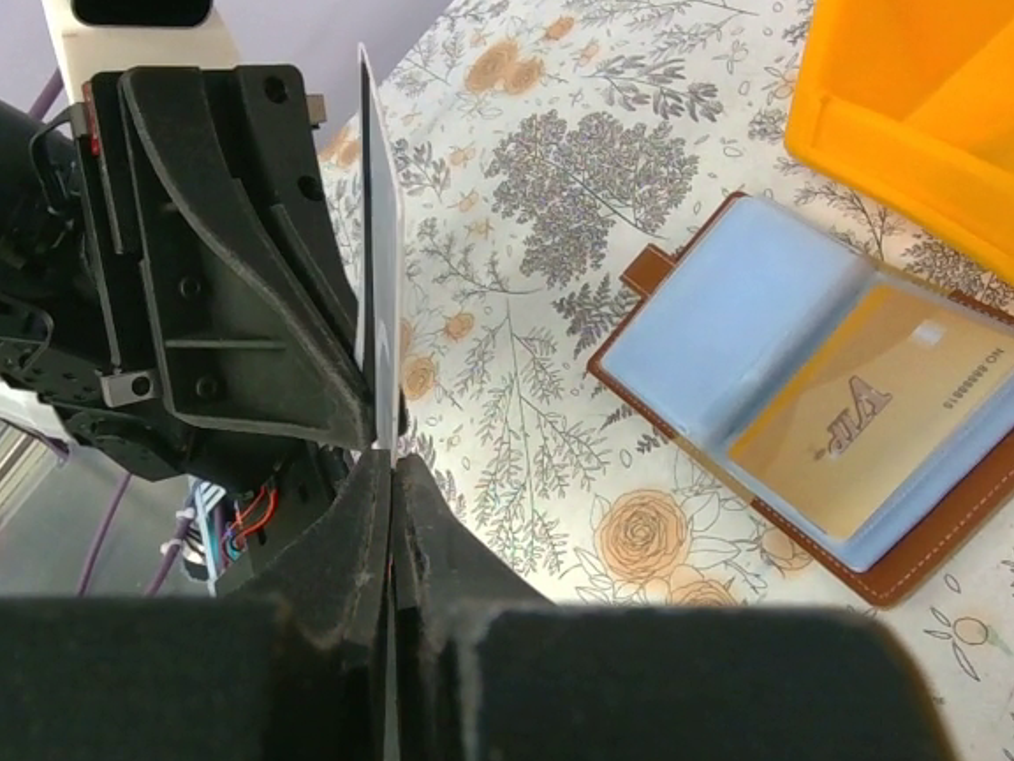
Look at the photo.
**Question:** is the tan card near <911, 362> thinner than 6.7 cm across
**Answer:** yes

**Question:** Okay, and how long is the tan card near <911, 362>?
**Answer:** About 8.6 cm.

